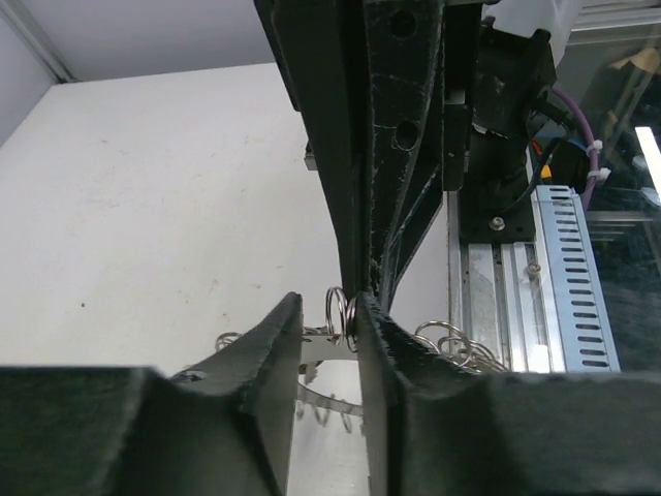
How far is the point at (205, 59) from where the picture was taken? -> Approx. 72.0 centimetres
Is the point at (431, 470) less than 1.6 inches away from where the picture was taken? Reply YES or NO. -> NO
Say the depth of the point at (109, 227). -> Approx. 49.9 centimetres
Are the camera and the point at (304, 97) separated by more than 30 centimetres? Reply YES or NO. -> NO
